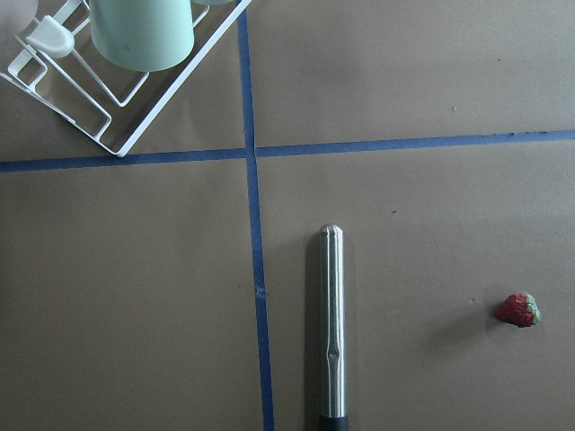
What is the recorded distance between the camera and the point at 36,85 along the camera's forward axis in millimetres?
390

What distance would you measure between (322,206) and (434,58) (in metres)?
0.187

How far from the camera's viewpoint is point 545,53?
1.397 ft

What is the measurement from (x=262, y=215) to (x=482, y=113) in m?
0.241

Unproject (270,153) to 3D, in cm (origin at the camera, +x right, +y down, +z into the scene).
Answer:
(-1.6, -6.3, 40.2)

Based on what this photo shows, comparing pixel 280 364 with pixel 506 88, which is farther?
pixel 506 88

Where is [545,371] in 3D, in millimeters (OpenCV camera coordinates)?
(250, 149, 404)

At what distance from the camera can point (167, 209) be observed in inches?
15.45

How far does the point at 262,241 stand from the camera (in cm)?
39.6

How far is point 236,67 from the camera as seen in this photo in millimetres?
405

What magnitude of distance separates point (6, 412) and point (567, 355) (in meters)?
0.528

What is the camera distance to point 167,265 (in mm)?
389

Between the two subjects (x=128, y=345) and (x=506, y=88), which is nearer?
(x=128, y=345)

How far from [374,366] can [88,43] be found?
408mm

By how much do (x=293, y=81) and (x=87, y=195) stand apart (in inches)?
8.78

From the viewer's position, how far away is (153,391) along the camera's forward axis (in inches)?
14.99

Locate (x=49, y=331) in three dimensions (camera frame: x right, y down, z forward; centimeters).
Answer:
(-21.6, 10.3, 37.9)

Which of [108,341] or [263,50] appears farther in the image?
[263,50]

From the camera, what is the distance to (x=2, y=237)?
0.381 m

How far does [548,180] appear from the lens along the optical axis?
0.417 meters

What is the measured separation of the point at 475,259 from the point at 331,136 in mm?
185
